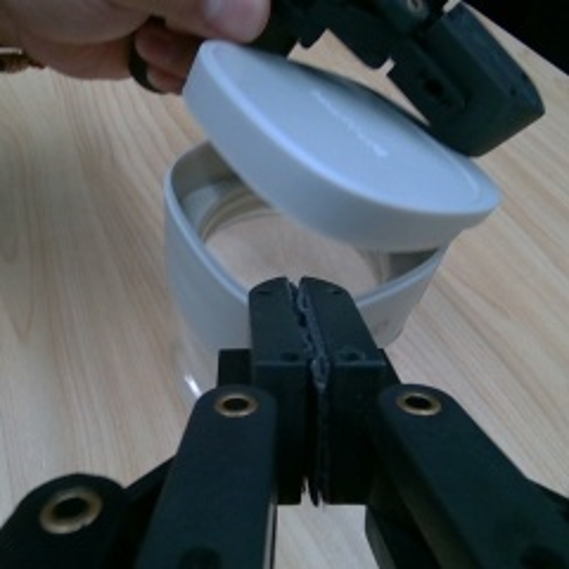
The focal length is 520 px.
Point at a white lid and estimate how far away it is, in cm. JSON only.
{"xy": [318, 143], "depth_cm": 12.4}
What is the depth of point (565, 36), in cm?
137.5
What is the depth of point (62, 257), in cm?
26.1
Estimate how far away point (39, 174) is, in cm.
29.8
